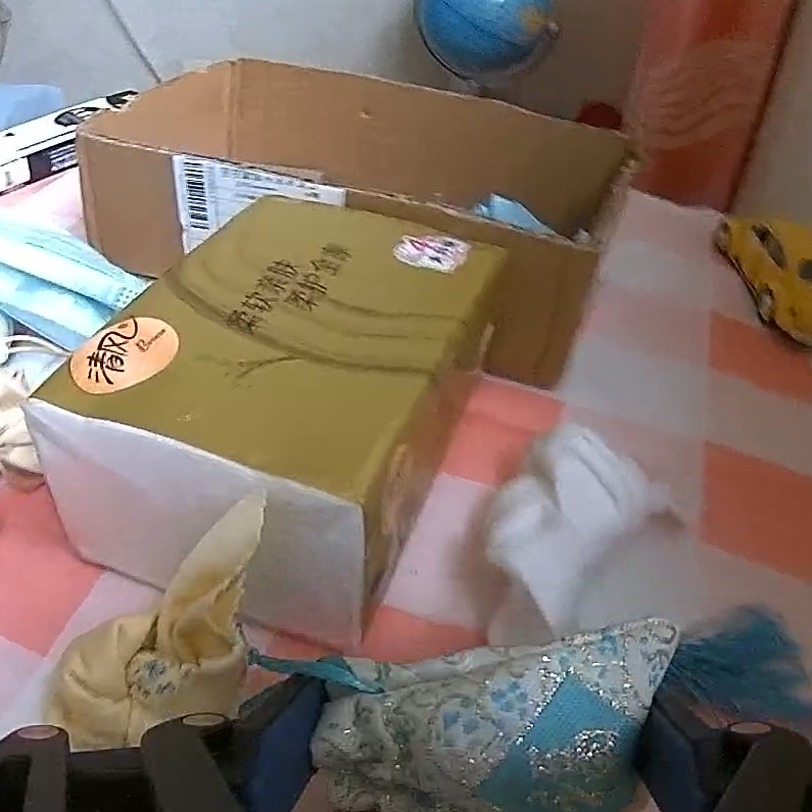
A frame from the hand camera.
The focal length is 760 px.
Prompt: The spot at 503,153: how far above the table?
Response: 45 mm.

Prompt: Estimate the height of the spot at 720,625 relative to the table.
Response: 0 mm.

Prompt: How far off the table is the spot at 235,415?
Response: 59 mm.

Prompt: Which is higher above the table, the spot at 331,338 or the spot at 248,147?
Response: The spot at 331,338.

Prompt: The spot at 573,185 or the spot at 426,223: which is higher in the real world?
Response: The spot at 426,223.

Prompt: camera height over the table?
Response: 173 mm.

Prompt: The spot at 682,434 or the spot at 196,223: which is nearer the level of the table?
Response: The spot at 682,434.

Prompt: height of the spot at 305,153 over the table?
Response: 23 mm.

